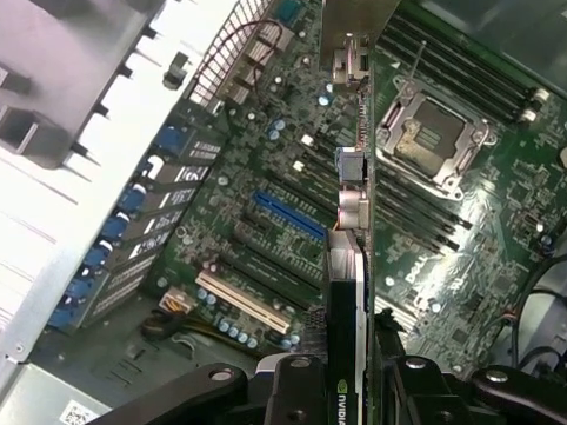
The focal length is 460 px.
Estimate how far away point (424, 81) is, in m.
0.391
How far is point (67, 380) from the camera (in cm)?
24.8
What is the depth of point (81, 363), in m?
0.268
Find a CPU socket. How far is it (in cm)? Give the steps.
Pixel: (428, 141)
Edges: (386, 114), (469, 163)
Apparent size = sqrt((469 - 386)^2 + (163 - 114)^2) = 96 px
True size ≈ 8.2 cm
Depth = focal length * true size / apparent size = 460 * 8.2 / 96 = 39.3 cm
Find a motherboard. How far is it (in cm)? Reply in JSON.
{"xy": [488, 157], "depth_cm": 39.5}
